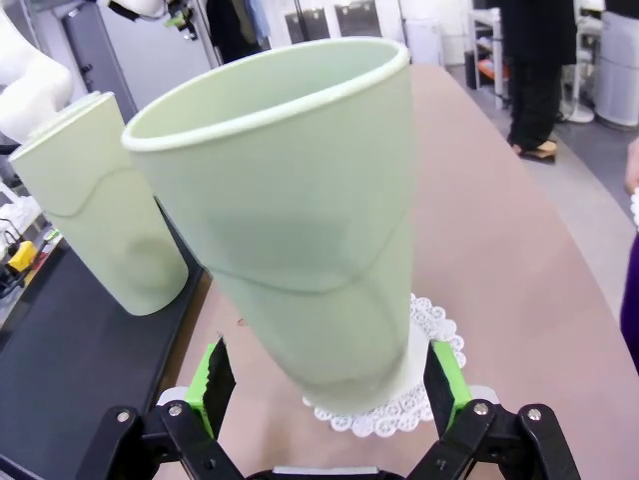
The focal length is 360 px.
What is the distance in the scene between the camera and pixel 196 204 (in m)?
0.08

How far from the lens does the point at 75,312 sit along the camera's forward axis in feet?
0.93

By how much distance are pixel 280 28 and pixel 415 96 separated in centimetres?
344.9

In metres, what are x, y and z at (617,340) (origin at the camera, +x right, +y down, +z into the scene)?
(0.171, 0.053, 0.158)

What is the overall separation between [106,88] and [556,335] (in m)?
5.26

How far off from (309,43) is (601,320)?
217 mm

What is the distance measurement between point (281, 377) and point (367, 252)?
0.433 feet

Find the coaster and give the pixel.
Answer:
(424,401)

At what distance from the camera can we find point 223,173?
7.0 centimetres

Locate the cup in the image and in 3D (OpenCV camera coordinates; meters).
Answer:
[301,221], at (-0.005, -0.006, 0.081)

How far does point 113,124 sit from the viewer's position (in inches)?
7.55

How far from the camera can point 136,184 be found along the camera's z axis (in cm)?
21.8

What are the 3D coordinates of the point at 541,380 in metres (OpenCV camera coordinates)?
(0.114, 0.069, 0.159)

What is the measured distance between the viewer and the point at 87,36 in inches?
132.42

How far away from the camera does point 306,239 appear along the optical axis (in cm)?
8.5

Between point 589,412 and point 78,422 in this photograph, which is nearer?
point 589,412

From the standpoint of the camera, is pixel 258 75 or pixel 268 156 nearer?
pixel 268 156

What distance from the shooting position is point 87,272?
1.081 feet
